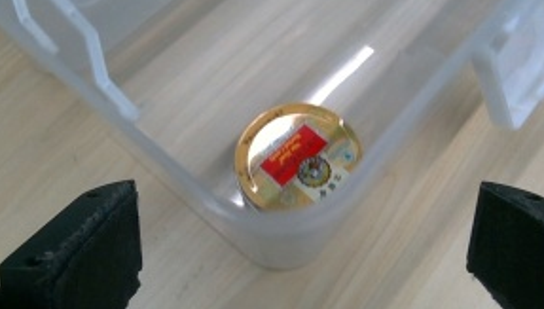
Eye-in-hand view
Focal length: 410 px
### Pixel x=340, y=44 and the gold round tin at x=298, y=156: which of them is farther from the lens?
Pixel x=340, y=44.

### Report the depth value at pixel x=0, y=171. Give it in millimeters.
About 258 mm.

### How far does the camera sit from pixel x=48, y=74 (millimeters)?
About 292 mm.

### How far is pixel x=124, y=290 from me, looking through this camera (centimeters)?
About 8.7 cm.

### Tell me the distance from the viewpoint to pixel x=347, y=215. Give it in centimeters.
About 23.4 cm.

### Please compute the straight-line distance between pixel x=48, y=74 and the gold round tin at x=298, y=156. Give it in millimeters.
About 191 mm.

